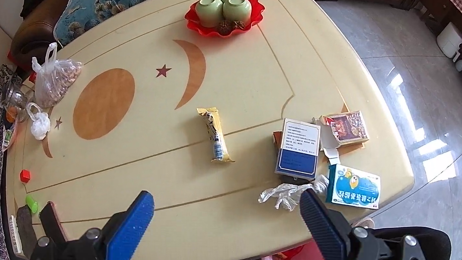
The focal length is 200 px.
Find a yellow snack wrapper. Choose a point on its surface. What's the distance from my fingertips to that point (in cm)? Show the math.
Where the fingertips would meet: at (228, 191), depth ≈ 13.1 cm
Yellow snack wrapper: at (217, 135), depth ≈ 33.0 cm
Forward = object depth − fingertip depth = 33.0 − 13.1 = 19.9 cm
Right of the fingertips ≈ -1.8 cm
Down from the fingertips ≈ -4.1 cm
Straight-line distance = √(forward² + right² + down²) = √(19.9² + (-1.8)² + (-4.1)²) = 20.4 cm
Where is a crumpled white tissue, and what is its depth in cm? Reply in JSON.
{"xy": [282, 195], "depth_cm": 28.4}
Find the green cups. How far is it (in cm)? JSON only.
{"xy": [225, 6], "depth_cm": 38.7}
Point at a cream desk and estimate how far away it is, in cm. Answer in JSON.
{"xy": [150, 131], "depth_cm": 37.8}
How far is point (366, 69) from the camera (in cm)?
37.3
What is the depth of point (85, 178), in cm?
36.4
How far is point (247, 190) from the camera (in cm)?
32.6
